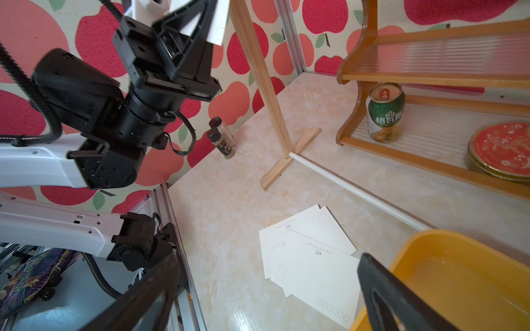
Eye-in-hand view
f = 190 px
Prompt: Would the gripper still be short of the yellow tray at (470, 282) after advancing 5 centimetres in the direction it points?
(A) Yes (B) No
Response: (A)

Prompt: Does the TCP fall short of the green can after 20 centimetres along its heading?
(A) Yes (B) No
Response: (A)

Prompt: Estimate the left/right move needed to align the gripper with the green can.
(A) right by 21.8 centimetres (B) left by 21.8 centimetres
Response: (A)

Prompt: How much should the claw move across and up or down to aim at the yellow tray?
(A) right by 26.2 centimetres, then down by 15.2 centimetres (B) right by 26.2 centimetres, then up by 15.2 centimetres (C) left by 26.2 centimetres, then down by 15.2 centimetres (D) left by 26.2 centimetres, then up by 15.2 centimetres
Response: (A)

